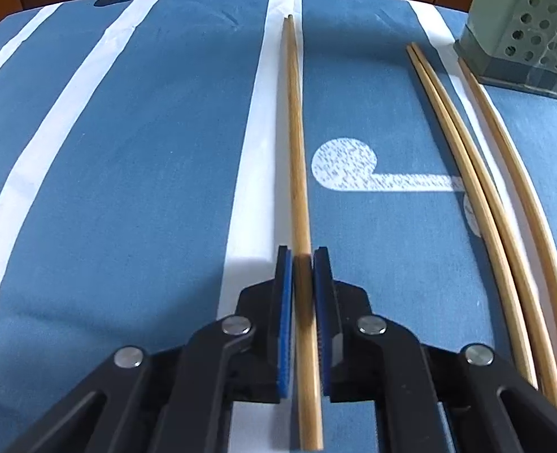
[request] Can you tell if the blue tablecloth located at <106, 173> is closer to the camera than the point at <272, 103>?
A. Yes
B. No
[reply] A
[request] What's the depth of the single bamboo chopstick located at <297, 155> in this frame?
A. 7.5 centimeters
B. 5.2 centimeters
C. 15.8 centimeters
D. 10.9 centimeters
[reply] C
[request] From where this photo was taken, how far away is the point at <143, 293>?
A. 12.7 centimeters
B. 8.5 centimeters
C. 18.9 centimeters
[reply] A
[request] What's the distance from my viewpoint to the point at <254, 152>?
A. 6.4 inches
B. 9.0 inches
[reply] A
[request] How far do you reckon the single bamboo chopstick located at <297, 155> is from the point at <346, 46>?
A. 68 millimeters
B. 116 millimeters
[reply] B
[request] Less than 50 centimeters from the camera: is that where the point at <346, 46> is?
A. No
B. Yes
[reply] B
